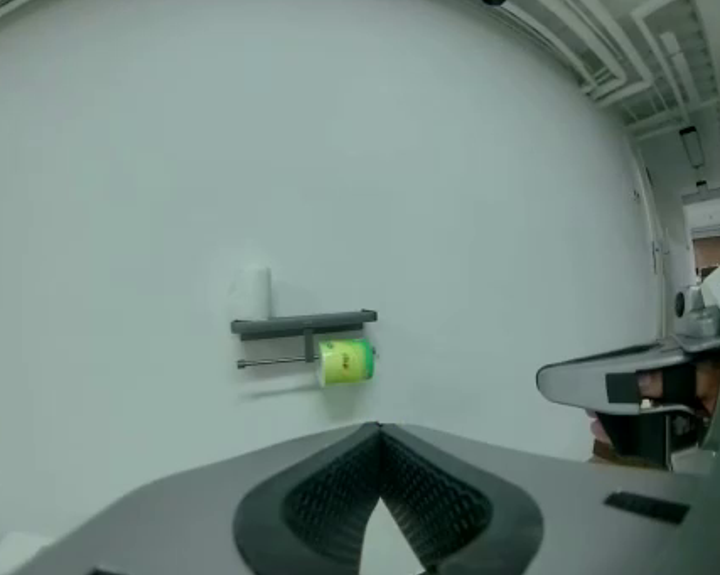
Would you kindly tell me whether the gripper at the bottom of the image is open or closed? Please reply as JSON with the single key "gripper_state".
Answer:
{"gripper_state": "closed"}
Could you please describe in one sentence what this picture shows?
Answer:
A gripper faces a pale wall with a dark grey holder mounted on it, which has a white roll standing on top and a green-and-yellow wrapped roll on the bar below, while another gripper-like device is visible at the right.
So how far is the point at (x=488, y=191) from the dark holder at pixel (x=304, y=326)? I need it in m.
Answer:
0.705 meters
How much further from the camera does the point at (x=284, y=204) appear to be than the dark holder at pixel (x=304, y=326)? I need it in m.
Answer:
0.096 meters
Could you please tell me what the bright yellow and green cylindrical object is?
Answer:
A wrapped roll, likely toilet paper.
